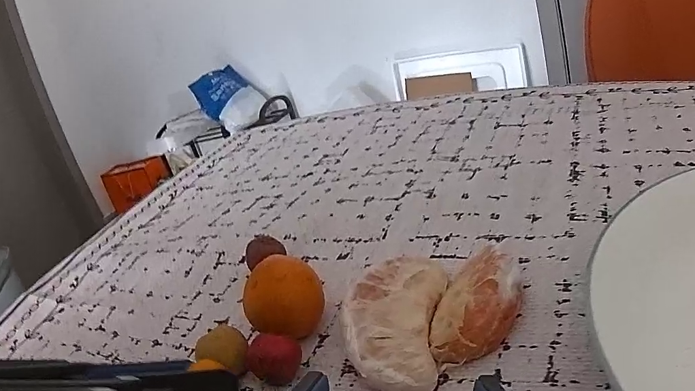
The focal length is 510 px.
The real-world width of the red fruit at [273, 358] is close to 2.4 cm.
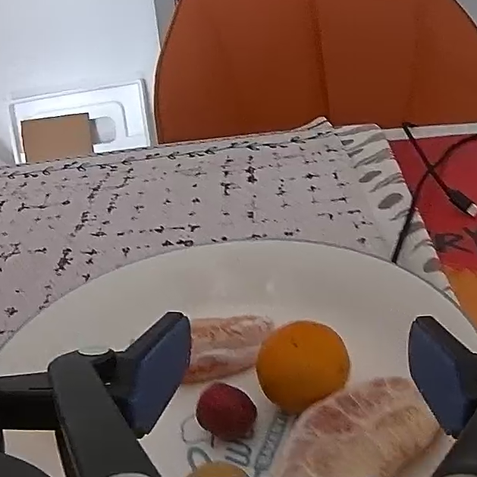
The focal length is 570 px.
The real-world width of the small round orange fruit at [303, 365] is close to 3.7 cm.
